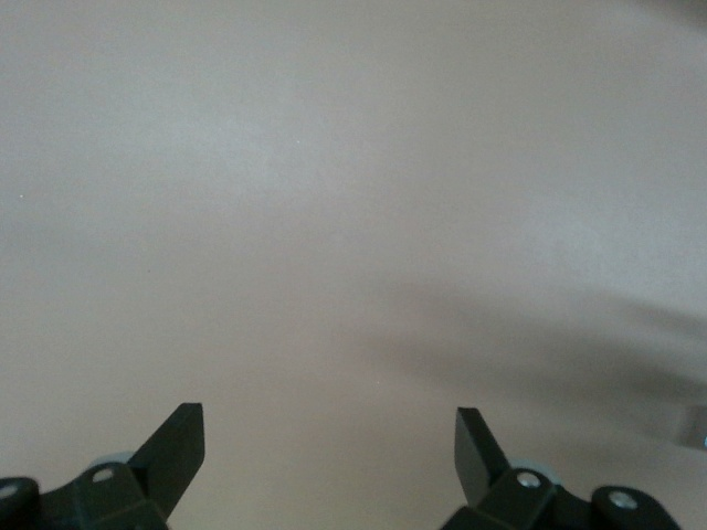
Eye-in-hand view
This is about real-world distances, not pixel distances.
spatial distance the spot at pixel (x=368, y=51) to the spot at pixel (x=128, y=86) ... 32.4 cm
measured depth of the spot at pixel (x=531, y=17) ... 55.6 cm
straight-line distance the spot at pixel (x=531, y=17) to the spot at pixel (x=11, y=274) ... 79.3 cm
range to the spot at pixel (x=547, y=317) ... 60.0 cm
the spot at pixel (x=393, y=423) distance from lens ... 61.9 cm
